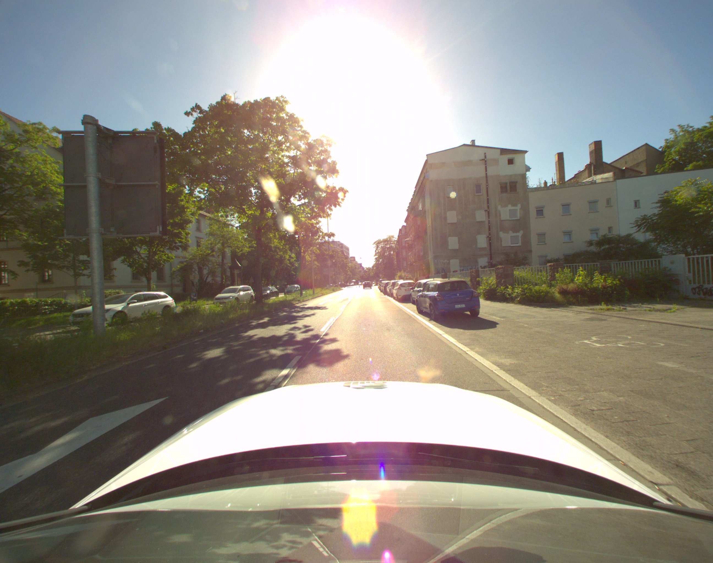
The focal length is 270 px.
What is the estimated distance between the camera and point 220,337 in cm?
756

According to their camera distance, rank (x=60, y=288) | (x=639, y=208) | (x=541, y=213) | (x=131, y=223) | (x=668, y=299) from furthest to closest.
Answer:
1. (x=541, y=213)
2. (x=639, y=208)
3. (x=60, y=288)
4. (x=668, y=299)
5. (x=131, y=223)

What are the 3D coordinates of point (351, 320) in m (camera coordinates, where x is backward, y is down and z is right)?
(-10.46, 1.56, -0.40)

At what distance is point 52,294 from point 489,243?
4887 centimetres

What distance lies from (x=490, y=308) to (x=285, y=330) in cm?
838

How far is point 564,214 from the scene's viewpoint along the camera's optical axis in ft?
117

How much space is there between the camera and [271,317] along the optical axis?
1166cm

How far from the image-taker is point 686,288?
10.2 metres

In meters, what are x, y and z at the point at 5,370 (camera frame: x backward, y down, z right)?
(-3.94, 1.33, -5.25)

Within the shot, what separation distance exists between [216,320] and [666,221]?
21432 millimetres

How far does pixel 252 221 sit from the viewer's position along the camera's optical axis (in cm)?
1440

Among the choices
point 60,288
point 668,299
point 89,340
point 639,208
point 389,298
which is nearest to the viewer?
point 89,340

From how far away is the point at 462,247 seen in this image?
122ft

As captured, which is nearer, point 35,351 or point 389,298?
point 35,351

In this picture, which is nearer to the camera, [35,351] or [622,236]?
[35,351]

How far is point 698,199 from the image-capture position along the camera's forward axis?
42.8ft

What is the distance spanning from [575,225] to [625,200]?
238 inches

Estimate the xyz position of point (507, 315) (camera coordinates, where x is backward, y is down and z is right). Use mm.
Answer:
(-9452, 1239, 5176)

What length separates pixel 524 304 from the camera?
1176cm

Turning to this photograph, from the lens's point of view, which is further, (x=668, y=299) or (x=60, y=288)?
(x=60, y=288)

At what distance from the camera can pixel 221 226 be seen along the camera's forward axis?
106 feet

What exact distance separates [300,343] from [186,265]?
1582 inches

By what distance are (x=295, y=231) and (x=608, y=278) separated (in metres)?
18.2
